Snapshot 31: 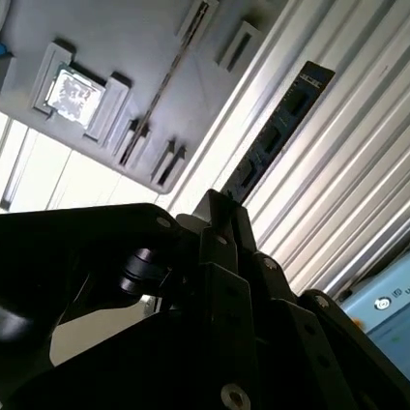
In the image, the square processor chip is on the left.
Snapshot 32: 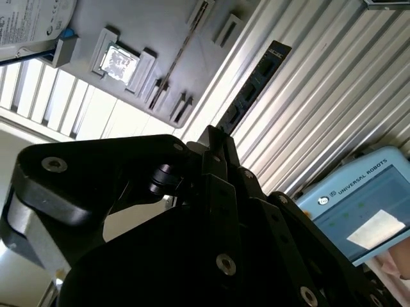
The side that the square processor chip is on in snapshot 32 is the left.
